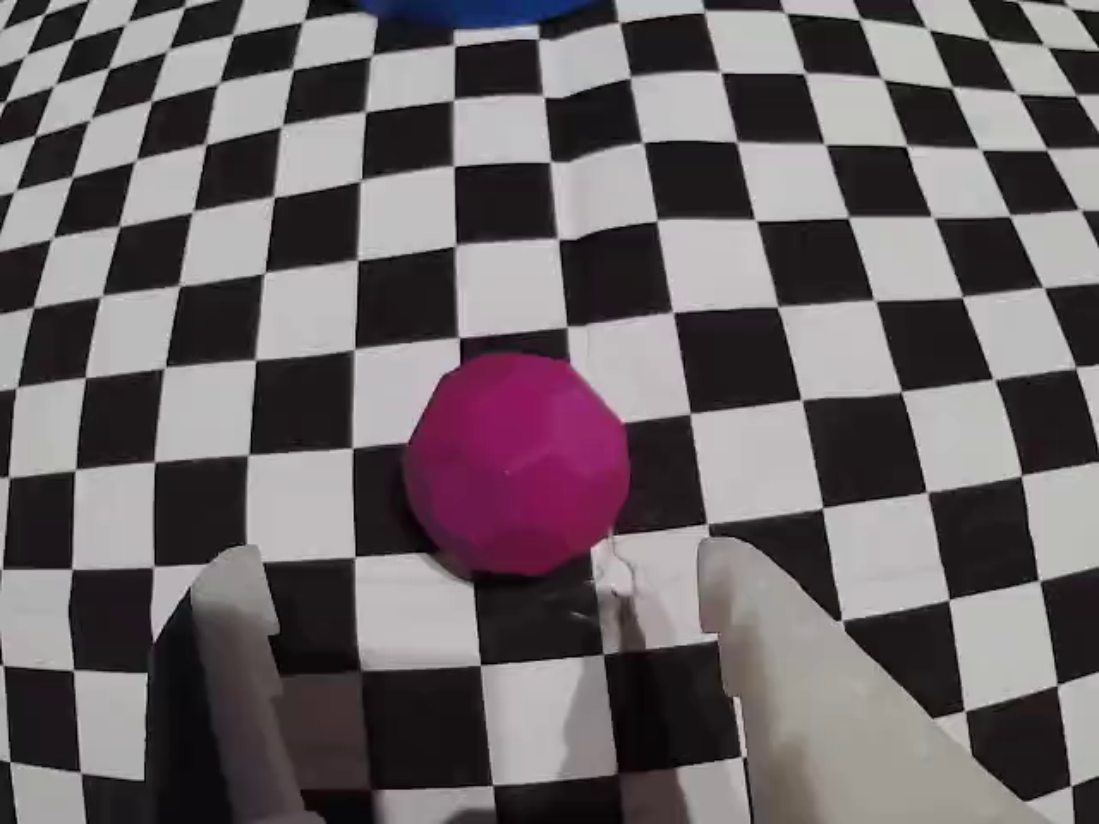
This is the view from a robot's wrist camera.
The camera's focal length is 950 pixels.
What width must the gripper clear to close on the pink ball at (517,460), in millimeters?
34 millimeters
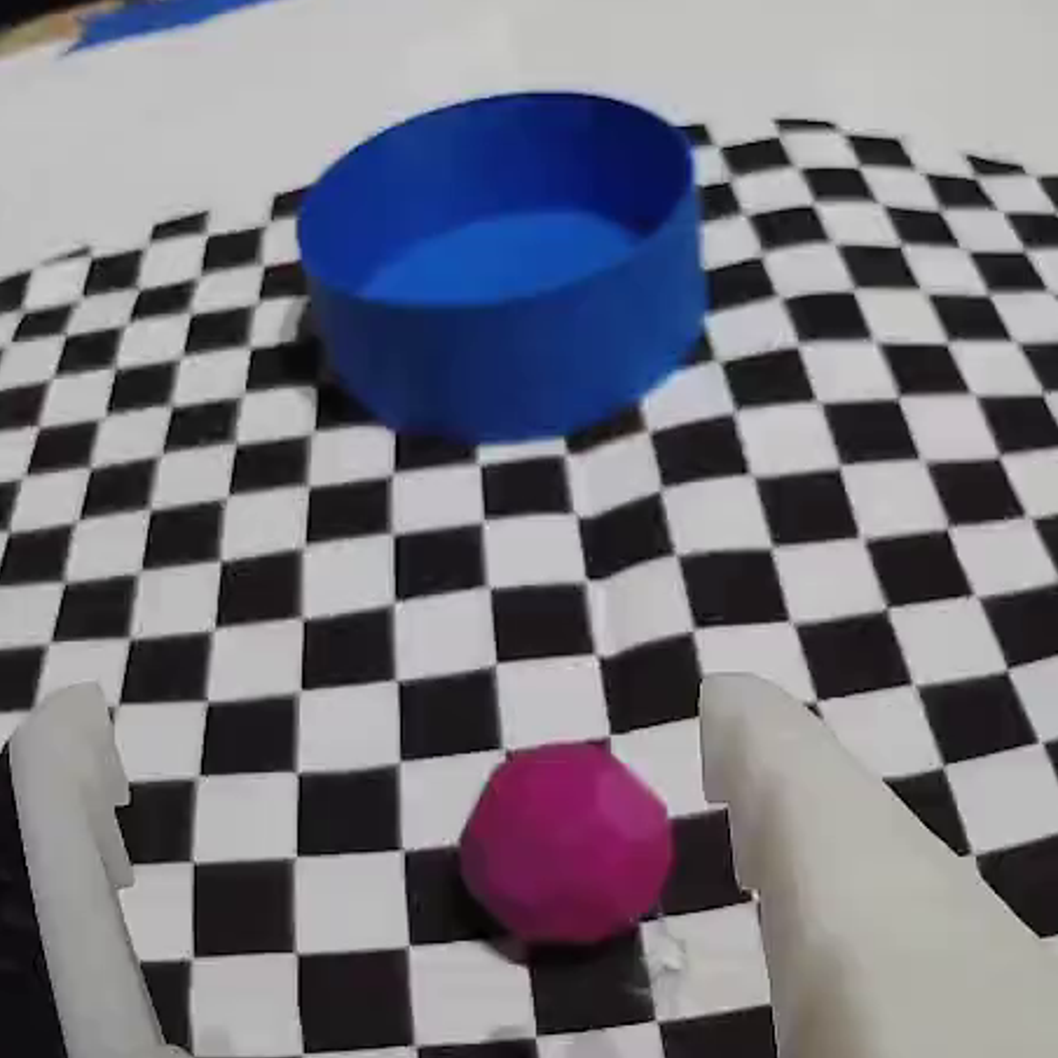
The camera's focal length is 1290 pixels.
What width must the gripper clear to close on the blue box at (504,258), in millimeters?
91 millimeters
